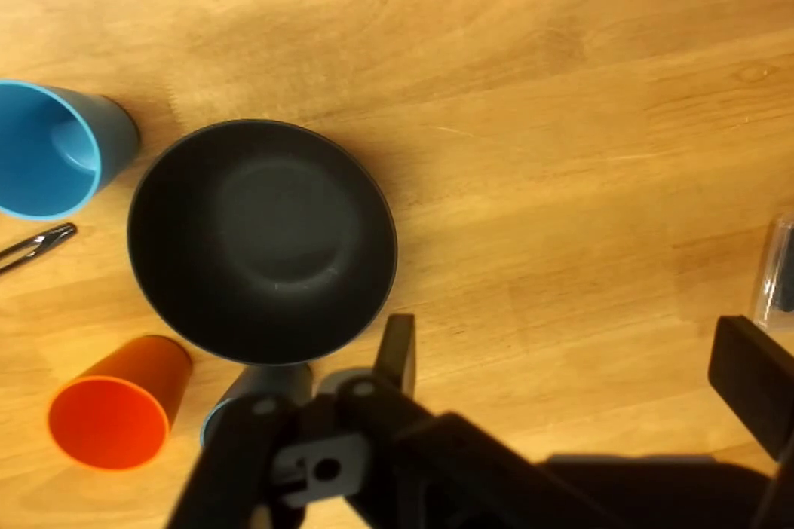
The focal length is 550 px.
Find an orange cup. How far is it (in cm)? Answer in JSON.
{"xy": [121, 402], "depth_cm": 43.4}
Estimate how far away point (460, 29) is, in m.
0.391
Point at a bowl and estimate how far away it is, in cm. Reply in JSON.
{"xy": [260, 241], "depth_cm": 42.2}
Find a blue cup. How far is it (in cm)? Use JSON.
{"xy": [56, 148], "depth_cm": 38.2}
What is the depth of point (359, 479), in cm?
11.6
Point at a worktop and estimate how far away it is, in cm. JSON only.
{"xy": [576, 151], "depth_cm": 43.2}
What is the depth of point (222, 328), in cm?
39.7
